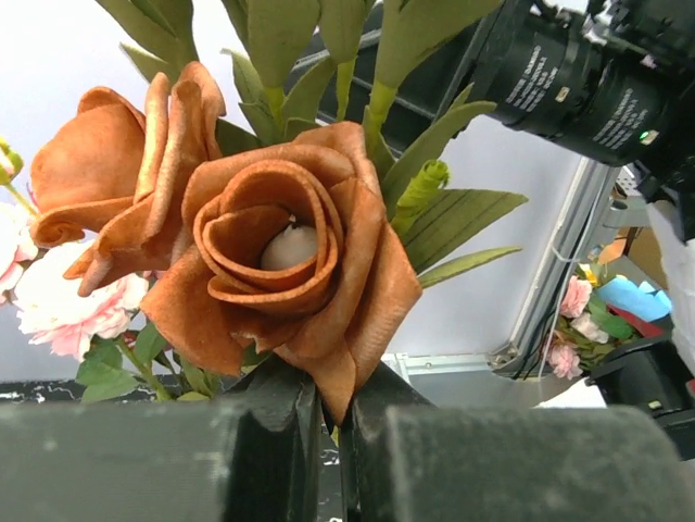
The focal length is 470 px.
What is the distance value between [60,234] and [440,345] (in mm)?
801

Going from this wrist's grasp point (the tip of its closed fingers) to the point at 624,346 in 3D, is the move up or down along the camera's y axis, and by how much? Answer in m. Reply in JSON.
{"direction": "down", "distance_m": 0.061}

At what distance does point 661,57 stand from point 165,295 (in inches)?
11.03

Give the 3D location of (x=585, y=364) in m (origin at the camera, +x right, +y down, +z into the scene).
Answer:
(0.413, 0.180, 0.817)

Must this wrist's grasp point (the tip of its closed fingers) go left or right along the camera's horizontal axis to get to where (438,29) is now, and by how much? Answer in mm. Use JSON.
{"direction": "right", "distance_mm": 23}

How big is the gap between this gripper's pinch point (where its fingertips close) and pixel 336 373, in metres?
0.069

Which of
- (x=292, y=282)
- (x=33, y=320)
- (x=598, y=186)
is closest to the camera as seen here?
(x=292, y=282)

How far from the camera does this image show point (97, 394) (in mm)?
319

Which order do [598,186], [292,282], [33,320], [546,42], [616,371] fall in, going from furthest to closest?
1. [598,186]
2. [616,371]
3. [33,320]
4. [546,42]
5. [292,282]

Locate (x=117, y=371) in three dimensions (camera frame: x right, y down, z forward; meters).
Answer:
(-0.160, 0.076, 0.319)

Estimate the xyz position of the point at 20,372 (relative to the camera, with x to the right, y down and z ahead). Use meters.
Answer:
(-0.527, 0.179, 0.732)

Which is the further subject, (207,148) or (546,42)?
(546,42)

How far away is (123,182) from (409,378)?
30.49 inches

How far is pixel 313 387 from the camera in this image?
88mm

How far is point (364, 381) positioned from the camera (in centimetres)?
8.6

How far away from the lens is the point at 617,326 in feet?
2.530

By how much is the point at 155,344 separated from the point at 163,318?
0.272m

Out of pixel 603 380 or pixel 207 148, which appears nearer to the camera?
pixel 207 148

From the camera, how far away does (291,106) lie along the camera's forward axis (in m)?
0.093

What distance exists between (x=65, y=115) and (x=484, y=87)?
450 millimetres

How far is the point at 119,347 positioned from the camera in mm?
319

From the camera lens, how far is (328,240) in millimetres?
74

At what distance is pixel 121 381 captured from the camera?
0.324m

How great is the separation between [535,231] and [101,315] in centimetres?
62.3

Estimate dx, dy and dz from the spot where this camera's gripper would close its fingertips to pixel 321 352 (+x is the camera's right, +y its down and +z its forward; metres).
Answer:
(0.002, -0.003, -0.068)

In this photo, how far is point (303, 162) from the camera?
0.078m
